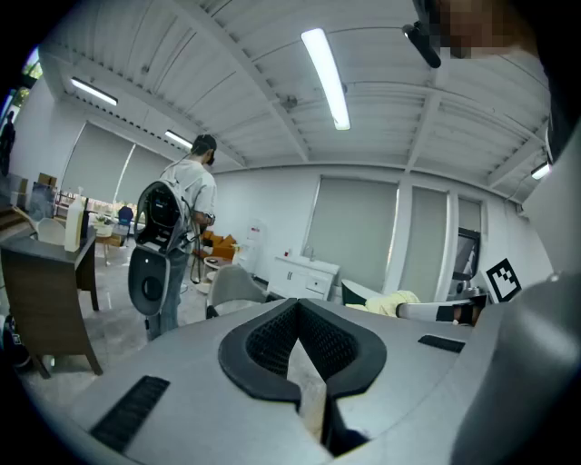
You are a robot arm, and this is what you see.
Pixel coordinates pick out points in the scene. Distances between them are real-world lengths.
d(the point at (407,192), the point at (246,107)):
10.0 ft
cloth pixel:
(398,302)
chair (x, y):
(231,289)
